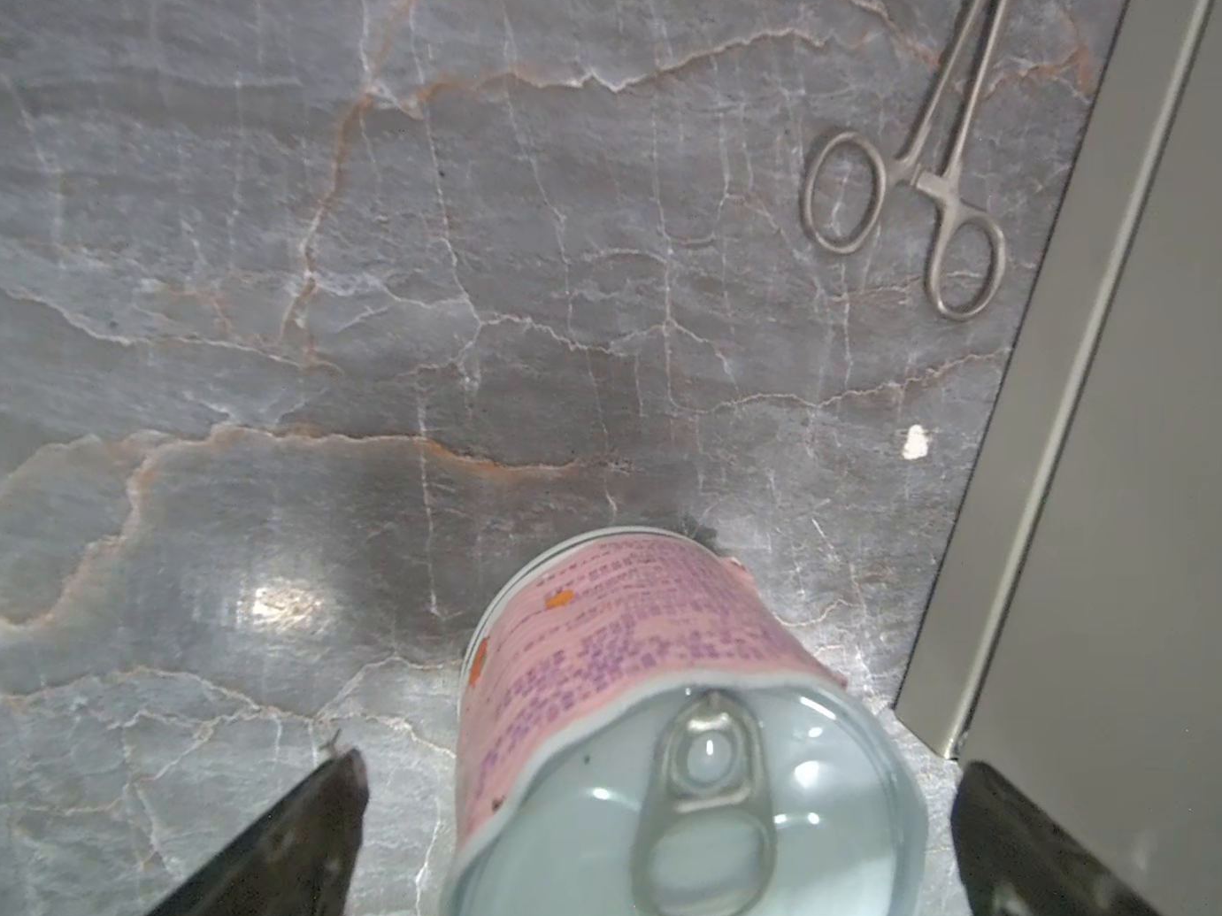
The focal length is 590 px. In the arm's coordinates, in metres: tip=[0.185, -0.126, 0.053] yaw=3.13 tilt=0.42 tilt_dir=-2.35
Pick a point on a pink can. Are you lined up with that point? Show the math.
Pink can: pixel (614, 641)
Where the gripper would land: (649, 789)
Error right in the picture: about -0.004 m
Error up in the picture: about 0.023 m
Picture right, in the arm's axes = (cos(yaw), sin(yaw)) = (cos(3.13), sin(3.13)) = (-1.000, 0.012)
Picture up, in the arm's axes = (-sin(yaw), cos(yaw)) = (-0.012, -1.000)
Move = error right * picture right + error up * picture up = -0.004 * (-1.000, 0.012) + 0.023 * (-0.012, -1.000) = (0.004, -0.023) m
New position = tip + move = (0.185, -0.126) + (0.004, -0.023) = (0.189, -0.149) m
Length of the move = sqrt(0.004^2 + (-0.023)^2) = 0.023 m
Lined up (within 0.02 m)? 0.023 >= 0.02, so no
